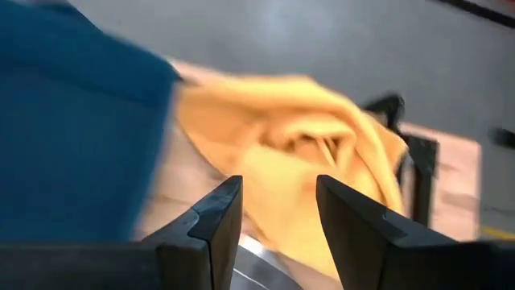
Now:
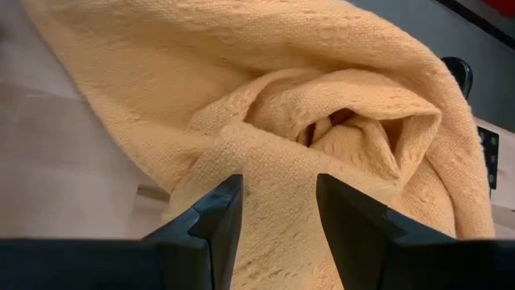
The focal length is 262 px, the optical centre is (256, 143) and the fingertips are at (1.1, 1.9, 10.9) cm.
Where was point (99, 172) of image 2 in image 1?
[192, 167]
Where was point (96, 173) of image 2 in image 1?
[191, 168]
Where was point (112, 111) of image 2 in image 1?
[198, 136]
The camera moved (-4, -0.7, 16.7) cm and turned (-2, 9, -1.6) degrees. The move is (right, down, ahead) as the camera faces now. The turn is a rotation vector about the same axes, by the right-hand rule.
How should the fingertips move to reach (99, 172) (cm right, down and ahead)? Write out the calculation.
In image 1: (192, 167)
Lens distortion: small
Without the rotation = (192, 167) rotated by (2, -9, 1.6) degrees = (146, 156)
Shift in x = 146 - 99 = 47 px
Pixels from centre = 146 - 256 = -110 px
Depth = (focal length * move right - pixels from centre * move ahead) / shift = (262 * (-4) - (-110) * 16.7) / 47 = (-1048 - (-1837)) / 47 = 789 / 47 = 16.8 cm
Right of the camera = (x - centre x) * depth / focal length = (99 - 256) * 16.8 / 262 = -10.1 cm
Down from the camera = (y - centre y) * depth / focal length = (172 - 143) * 16.8 / 262 = 1.9 cm
From the fingertips = (right, down, depth) - fingertips = (-10.1, 1.9, 16.8) - (1.1, 1.9, 10.9) = (-11.2, 0.0, 5.9) cm
Between the fingers? no
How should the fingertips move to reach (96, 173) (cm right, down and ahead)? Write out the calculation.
In image 1: (191, 168)
Lens distortion: small
Without the rotation = (191, 168) rotated by (2, -9, 1.6) degrees = (145, 157)
Shift in x = 145 - 96 = 49 px
Pixels from centre = 145 - 256 = -111 px
Depth = (focal length * move right - pixels from centre * move ahead) / shift = (262 * (-4) - (-111) * 16.7) / 49 = (-1048 - (-1853.7)) / 49 = 805.7 / 49 = 16.4 cm
Right of the camera: about -10.2 cm
Down from the camera: about 1.9 cm
From the fingertips = (right, down, depth) - fingertips = (-10.2, 1.9, 16.4) - (1.1, 1.9, 10.9) = (-11.3, 0.0, 5.5) cm
Between the fingers? no
